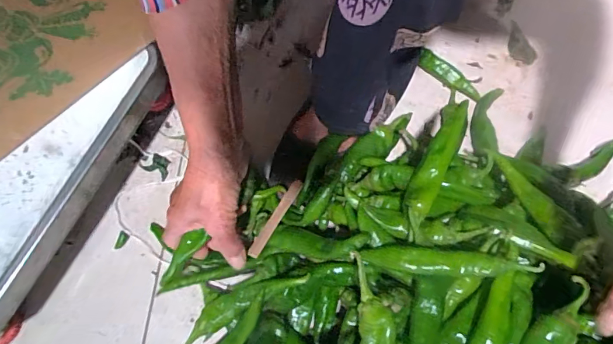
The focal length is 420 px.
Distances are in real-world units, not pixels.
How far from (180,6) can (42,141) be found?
21.7 cm

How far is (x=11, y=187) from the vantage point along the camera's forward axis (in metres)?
0.386

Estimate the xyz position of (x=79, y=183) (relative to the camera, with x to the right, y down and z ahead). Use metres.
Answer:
(-0.213, 0.011, 0.396)

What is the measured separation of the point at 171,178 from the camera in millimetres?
499

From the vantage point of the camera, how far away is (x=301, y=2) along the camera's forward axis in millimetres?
592

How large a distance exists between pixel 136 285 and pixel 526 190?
0.418 meters

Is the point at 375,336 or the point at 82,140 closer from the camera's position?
the point at 375,336

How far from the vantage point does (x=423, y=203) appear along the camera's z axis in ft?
1.221

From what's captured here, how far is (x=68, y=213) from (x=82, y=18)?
0.175 m

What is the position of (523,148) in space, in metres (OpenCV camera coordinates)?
(0.273, -0.029, 0.532)

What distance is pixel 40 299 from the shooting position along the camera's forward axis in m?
0.437

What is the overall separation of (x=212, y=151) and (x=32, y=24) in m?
0.166

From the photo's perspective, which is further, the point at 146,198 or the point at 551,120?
the point at 551,120

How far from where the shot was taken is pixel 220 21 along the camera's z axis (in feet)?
1.036

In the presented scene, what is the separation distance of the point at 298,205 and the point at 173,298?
16.7 cm

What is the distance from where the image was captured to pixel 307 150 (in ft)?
1.585

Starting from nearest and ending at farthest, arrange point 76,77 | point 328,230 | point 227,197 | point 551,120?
point 227,197
point 76,77
point 328,230
point 551,120

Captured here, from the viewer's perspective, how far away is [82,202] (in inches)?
16.06

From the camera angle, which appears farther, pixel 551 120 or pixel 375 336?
pixel 551 120

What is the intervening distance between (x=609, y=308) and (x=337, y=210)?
0.235 meters

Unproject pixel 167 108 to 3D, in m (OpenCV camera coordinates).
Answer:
(-0.173, -0.079, 0.526)

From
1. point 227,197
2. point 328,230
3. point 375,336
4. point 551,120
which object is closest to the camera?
point 375,336

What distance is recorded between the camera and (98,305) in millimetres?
440
